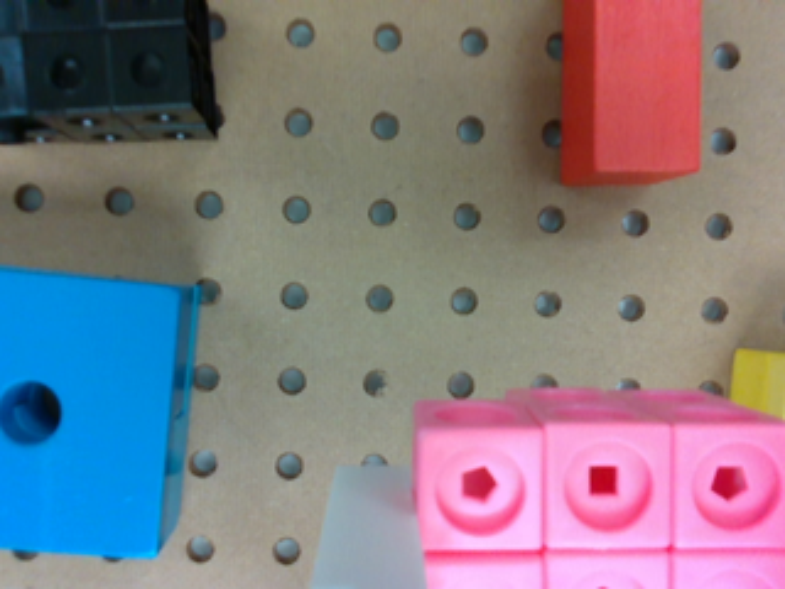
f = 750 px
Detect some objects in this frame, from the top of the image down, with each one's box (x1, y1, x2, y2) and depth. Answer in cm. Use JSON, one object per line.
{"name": "red block", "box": [562, 0, 702, 187], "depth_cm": 19.7}
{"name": "black cube block", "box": [110, 27, 213, 125], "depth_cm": 18.3}
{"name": "blue block", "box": [0, 268, 199, 557], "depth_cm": 19.1}

